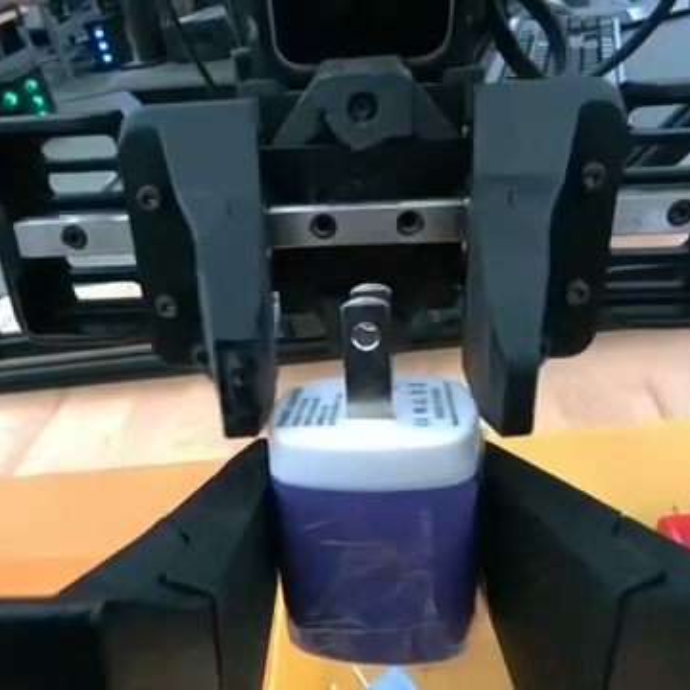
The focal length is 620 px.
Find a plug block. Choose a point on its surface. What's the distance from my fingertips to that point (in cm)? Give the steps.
Where the fingertips would meet: at (367, 459), depth: about 11.0 cm
Plug block: at (376, 503), depth: about 8.5 cm
Ahead = object depth - fingertip depth = 8.5 - 11.0 = -2.5 cm
Right of the fingertips: about -0.1 cm
Down from the fingertips: about 0.2 cm
Total distance = sqrt(ahead^2 + right^2 + down^2) = sqrt((-2.5)^2 + (-0.1)^2 + 0.2^2) = 2.5 cm
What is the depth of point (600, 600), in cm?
6.2
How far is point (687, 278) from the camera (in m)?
0.152
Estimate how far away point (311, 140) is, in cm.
15.3
